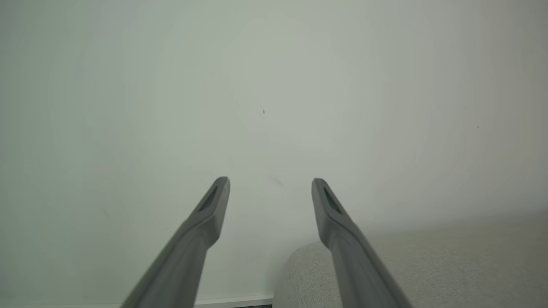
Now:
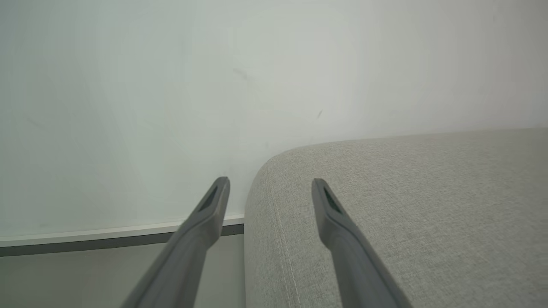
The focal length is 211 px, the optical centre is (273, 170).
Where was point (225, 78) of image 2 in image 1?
[260, 184]
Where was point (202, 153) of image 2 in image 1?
[238, 241]
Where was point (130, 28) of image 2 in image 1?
[196, 155]
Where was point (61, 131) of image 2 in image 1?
[131, 225]
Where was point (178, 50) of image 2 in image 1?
[227, 168]
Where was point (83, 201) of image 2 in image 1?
[133, 281]
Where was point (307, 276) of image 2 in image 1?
out of view
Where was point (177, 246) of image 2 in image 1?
on the gripper
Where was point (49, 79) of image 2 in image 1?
[131, 188]
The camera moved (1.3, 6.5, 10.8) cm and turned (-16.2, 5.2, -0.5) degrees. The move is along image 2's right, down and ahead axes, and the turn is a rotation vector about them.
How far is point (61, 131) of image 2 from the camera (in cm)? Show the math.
Same point in image 1: (131, 225)
Lens distortion: too large to triangulate
Depth by eye: about 40.5 cm
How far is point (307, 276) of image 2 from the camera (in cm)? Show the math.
Same point in image 1: out of view, so can't triangulate
Depth by eye: about 17.1 cm
